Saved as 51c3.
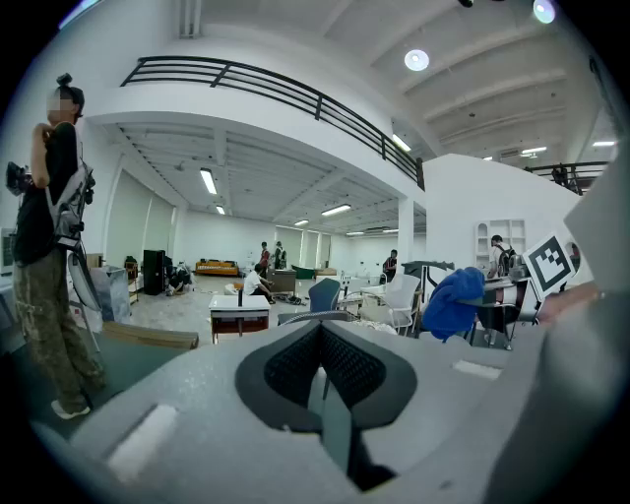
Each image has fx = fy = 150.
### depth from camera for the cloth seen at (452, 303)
18 centimetres.

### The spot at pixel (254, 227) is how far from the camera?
550 centimetres.

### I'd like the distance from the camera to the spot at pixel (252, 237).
548 centimetres.

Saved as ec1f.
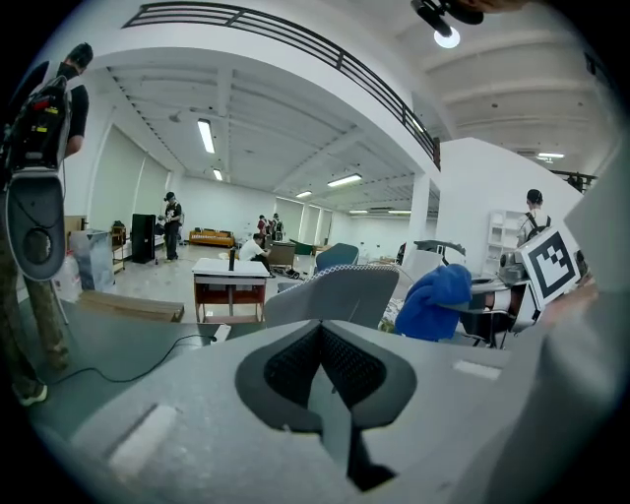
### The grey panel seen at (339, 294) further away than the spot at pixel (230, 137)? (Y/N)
N.

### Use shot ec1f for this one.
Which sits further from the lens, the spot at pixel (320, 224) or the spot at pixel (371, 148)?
The spot at pixel (320, 224).

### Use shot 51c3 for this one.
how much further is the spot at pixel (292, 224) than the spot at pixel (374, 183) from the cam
360 centimetres.

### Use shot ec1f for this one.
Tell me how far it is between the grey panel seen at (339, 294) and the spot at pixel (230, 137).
369 centimetres.

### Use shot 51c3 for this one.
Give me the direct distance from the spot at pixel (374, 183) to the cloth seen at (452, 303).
257 centimetres.

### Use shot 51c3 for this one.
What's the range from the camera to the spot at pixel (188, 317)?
209 centimetres.

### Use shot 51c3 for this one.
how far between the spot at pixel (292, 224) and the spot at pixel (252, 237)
162 centimetres.

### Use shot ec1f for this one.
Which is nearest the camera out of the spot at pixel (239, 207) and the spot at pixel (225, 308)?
The spot at pixel (225, 308).

